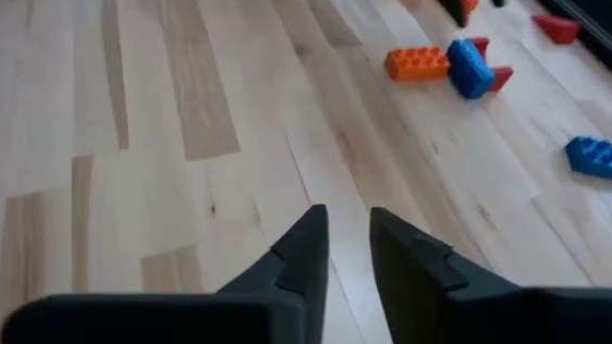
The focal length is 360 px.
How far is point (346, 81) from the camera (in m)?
0.382
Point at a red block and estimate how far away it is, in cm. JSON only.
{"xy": [502, 71], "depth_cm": 38.7}
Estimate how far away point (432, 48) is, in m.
0.393
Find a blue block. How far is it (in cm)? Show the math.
Position in the image: (607, 159)
Edge pixels: (602, 176), (610, 141)
Size in pixels = sqrt((610 - 602)^2 + (176 - 141)^2) = 36 px
Real size: about 3.6 cm
Distance from the camera = focal length * real size / size in pixels = 360 * 3.6 / 36 = 36.0 cm
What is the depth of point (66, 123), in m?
0.305
